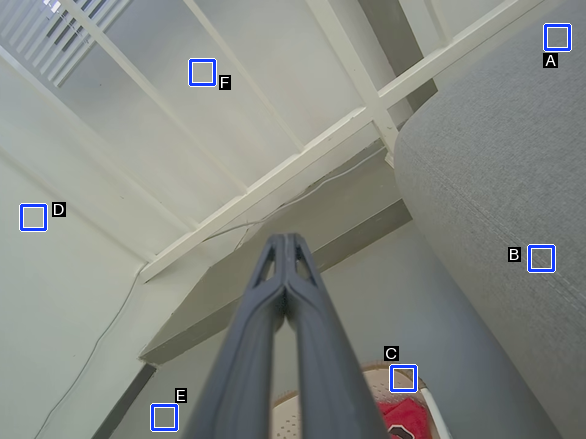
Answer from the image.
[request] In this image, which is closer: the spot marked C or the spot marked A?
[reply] The spot marked A.
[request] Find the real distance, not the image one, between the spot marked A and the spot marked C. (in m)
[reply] 0.413 meters.
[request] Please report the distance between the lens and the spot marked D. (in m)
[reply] 0.752 meters.
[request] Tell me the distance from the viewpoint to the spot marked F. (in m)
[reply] 0.865 meters.
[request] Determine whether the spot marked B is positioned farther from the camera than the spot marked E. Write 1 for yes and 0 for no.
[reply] 0
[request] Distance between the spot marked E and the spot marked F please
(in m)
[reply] 0.991 meters.
